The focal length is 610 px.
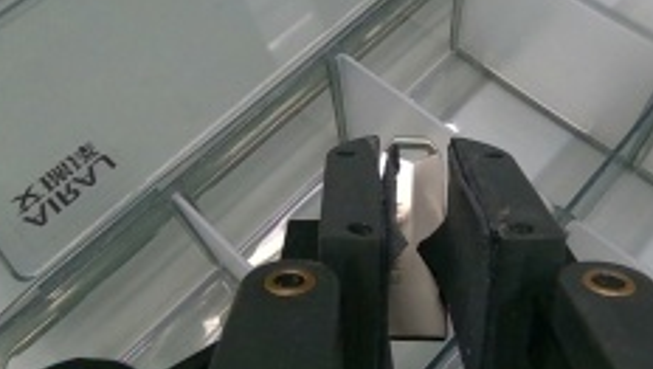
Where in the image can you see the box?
(623,66)

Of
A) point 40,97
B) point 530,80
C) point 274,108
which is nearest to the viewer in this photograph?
point 274,108

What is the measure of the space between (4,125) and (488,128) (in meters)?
0.14

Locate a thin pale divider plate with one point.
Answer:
(415, 215)

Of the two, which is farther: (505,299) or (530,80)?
(530,80)

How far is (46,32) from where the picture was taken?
20.7 cm

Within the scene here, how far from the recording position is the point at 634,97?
14.6 cm

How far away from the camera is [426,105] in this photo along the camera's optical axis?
0.18m

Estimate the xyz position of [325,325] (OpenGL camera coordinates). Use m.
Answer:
(0.000, -0.015, -0.063)

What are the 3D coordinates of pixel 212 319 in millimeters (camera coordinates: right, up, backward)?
(-28, -34, -157)

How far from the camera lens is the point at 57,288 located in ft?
0.43

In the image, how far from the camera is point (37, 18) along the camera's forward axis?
0.692 feet

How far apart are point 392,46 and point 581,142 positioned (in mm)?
64

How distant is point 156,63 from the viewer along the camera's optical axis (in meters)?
0.20

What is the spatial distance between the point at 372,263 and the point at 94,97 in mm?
142

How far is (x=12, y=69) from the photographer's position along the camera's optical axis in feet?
0.66

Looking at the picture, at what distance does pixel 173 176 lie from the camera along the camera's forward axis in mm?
133

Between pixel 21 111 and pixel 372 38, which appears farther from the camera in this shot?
pixel 21 111
